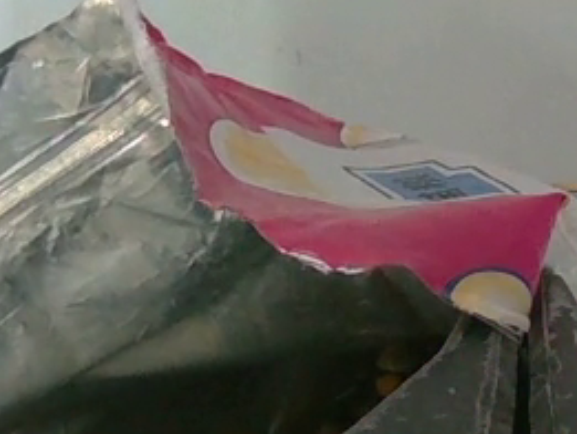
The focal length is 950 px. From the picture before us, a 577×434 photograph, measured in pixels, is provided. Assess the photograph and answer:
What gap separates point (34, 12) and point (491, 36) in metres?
0.33

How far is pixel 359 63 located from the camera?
56.3 centimetres

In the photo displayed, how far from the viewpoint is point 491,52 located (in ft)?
1.73

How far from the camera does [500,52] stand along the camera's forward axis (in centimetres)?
52.3

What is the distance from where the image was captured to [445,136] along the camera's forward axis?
51.3 cm

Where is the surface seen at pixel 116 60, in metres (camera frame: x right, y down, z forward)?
(-0.035, -0.033, 0.214)

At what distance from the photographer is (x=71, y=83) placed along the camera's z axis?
0.22m

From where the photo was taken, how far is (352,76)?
1.839 feet

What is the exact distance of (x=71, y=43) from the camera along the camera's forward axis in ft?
0.72

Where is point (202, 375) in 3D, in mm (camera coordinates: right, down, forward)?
(-18, 36, 229)

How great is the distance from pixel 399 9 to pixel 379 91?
0.06 meters

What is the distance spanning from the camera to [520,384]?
9.8cm

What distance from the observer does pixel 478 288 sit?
127mm

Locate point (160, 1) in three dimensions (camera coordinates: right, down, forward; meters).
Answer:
(-0.080, -0.141, 0.658)
